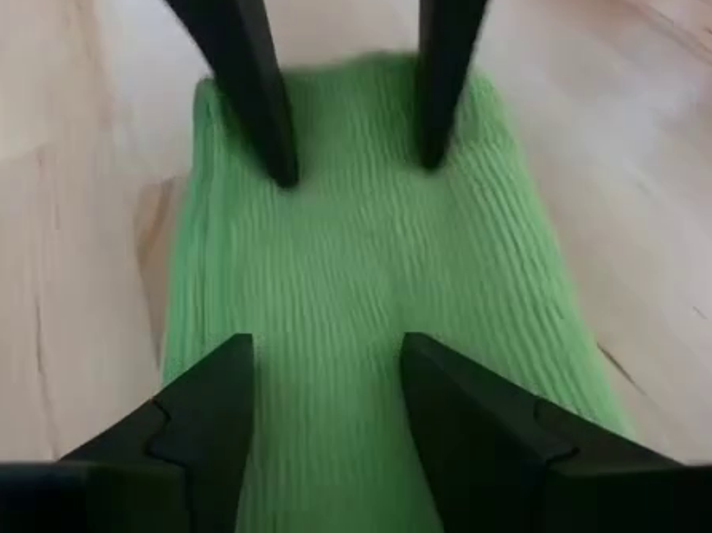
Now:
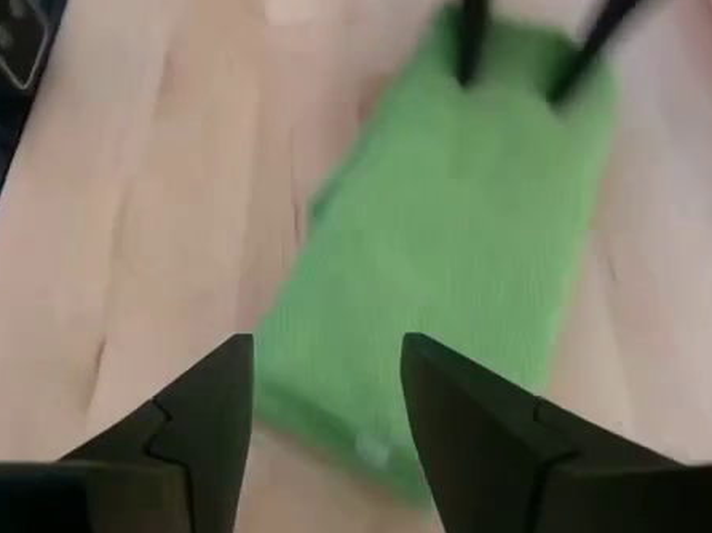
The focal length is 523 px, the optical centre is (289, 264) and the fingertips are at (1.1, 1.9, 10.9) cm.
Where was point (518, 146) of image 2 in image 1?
[401, 230]
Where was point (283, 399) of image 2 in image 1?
out of view
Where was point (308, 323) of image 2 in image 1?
out of view
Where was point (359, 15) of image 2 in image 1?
[114, 112]
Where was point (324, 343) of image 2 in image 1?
out of view
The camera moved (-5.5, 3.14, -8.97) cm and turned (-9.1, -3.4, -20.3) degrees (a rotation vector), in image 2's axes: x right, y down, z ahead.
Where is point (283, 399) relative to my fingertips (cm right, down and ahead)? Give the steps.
Match in image 1: out of view, so can't triangulate
Depth by eye ~ 16.1 cm
Right of the camera = (x - centre x) * depth / focal length = (283 - 289) * 16.1 / 523 = -0.2 cm
Down from the camera = (y - centre y) * depth / focal length = (399 - 264) * 16.1 / 523 = 4.2 cm
Offset = (right, down, depth) - fingertips = (-0.2, 4.2, 16.1) - (1.1, 1.9, 10.9) = (-1.3, 2.3, 5.2) cm
Between the fingers? no
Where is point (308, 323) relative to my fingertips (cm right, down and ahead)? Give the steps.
Match in image 1: out of view, so can't triangulate
Depth by eye ~ 16.5 cm
Right of the camera = (x - centre x) * depth / focal length = (308 - 289) * 16.5 / 523 = 0.6 cm
Down from the camera = (y - centre y) * depth / focal length = (323 - 264) * 16.5 / 523 = 1.9 cm
Offset = (right, down, depth) - fingertips = (0.6, 1.9, 16.5) - (1.1, 1.9, 10.9) = (-0.5, 0.0, 5.6) cm
Between the fingers? no
